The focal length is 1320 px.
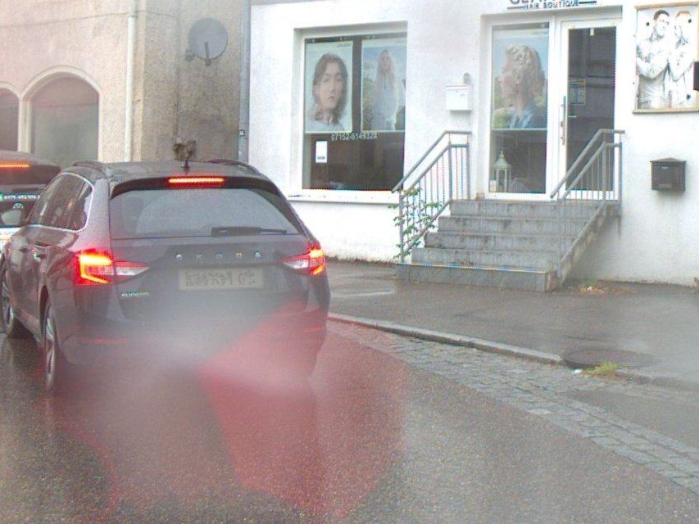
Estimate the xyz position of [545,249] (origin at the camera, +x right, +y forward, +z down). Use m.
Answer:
(2.32, 15.62, -0.14)

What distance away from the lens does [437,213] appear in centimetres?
1799

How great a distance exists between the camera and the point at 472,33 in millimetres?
17559

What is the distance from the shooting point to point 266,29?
786 inches

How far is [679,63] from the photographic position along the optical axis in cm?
1565

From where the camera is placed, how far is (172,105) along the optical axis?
22.4m

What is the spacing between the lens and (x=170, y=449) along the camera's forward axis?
7.70 meters

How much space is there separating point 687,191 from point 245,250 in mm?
8781

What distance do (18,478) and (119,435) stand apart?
60cm

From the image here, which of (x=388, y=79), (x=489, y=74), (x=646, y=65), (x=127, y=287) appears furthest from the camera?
(x=388, y=79)

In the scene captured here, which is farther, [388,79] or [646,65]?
[388,79]

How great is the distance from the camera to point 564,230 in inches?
592

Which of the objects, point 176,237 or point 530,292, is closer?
point 176,237

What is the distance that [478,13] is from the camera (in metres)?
17.5

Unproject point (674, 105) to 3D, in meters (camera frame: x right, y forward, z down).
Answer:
(3.94, 15.73, -1.80)

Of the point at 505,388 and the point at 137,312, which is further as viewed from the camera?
the point at 505,388

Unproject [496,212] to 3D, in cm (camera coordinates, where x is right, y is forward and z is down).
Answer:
(186, 1672, -59)

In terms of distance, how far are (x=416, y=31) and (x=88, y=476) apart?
1128 cm

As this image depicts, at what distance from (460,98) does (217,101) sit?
6.95m

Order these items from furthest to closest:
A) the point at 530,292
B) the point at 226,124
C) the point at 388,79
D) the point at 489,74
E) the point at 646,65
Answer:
the point at 226,124, the point at 388,79, the point at 489,74, the point at 646,65, the point at 530,292

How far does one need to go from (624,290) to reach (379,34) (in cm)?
571

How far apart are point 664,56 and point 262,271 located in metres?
9.00

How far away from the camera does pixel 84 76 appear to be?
2298 cm
